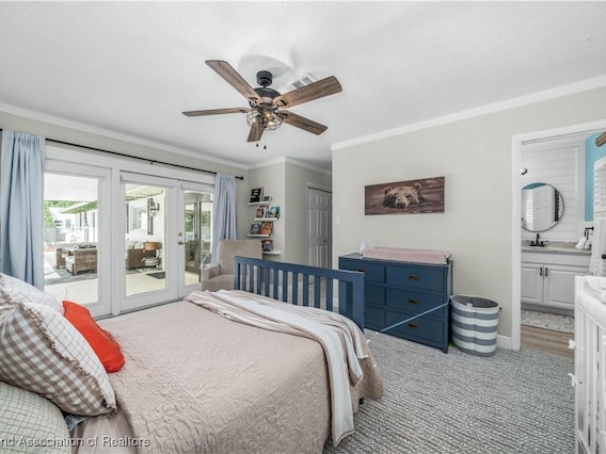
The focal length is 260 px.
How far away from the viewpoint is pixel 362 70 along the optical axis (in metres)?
2.05

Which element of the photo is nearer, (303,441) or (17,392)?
(17,392)

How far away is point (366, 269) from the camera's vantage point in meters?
2.89

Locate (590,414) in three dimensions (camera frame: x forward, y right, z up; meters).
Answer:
(1.11, 1.21, -0.79)

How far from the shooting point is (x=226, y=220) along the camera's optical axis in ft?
14.9

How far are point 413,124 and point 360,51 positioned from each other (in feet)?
5.19

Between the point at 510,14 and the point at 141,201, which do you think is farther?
the point at 141,201

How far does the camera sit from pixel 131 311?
3461mm

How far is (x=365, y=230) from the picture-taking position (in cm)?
353

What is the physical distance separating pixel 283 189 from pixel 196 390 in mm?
3737

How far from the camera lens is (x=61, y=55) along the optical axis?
5.94 feet

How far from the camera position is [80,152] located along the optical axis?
301cm

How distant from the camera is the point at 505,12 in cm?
152

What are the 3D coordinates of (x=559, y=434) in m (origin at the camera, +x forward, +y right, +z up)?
(1.53, 1.49, -1.21)

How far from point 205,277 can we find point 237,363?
2696 mm

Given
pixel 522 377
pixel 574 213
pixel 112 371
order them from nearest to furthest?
pixel 112 371 < pixel 522 377 < pixel 574 213

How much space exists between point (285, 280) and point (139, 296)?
2698mm

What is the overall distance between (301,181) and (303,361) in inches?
154

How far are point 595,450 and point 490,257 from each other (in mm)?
1899

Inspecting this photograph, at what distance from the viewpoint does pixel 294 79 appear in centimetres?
207

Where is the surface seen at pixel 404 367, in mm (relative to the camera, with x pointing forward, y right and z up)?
(2230, 873, -1209)

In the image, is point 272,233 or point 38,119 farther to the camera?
point 272,233

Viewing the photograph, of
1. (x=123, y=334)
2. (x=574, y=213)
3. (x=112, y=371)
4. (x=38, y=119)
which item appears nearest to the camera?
(x=112, y=371)
